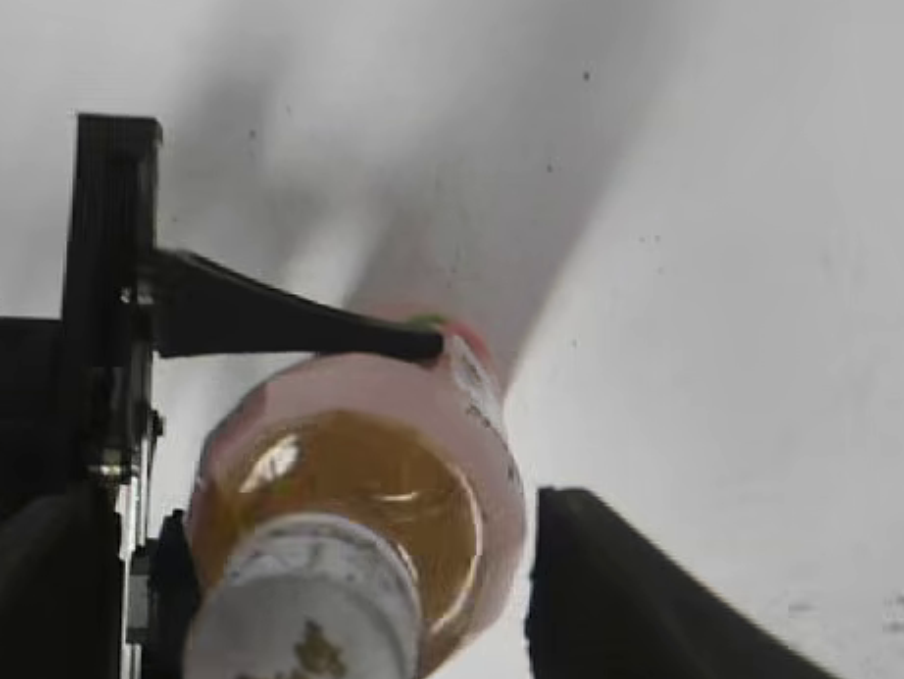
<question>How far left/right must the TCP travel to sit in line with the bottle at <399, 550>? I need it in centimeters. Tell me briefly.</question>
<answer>Measured left/right from the fingertips, the bottle at <399, 550> sits 1.2 cm to the right.</answer>
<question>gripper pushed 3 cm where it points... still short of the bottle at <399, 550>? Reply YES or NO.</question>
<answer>NO.</answer>
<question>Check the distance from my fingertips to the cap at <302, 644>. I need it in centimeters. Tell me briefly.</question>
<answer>Distance from the claw tips to the cap at <302, 644> is estimated at 1.0 cm.</answer>
